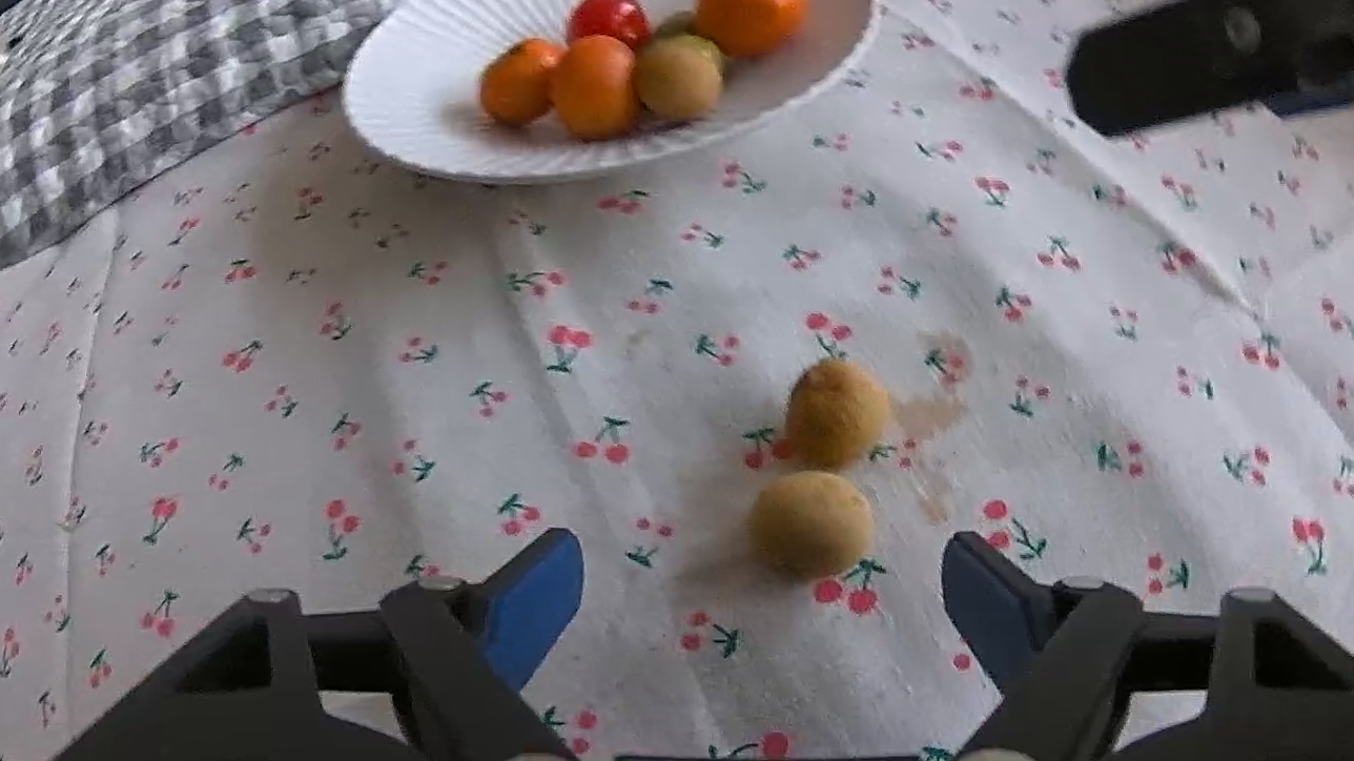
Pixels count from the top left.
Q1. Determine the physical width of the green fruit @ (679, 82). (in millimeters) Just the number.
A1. 29

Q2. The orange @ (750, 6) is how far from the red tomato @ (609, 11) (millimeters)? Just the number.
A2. 64

